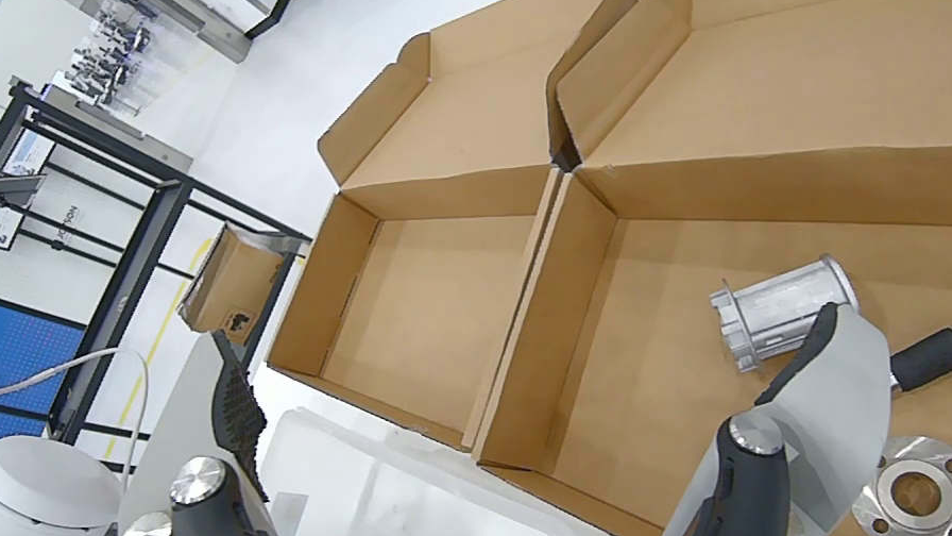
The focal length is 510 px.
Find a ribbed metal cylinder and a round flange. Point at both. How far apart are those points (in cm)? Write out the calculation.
Ribbed metal cylinder: pixel (781, 307), depth ≈ 25.8 cm
Round flange: pixel (922, 498), depth ≈ 21.4 cm
Difference in the image plane ≈ 9.5 cm
Depth difference = 25.8 - 21.4 = 4.4 cm
Straight-line distance = √(difference in the image plane² + depth difference²) = √(9.5² + 4.4²) = 10.5 cm
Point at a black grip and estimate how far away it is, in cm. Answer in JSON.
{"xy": [932, 359], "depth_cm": 23.2}
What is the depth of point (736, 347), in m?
0.27
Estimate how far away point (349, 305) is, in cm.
59.4
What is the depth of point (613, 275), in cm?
38.4
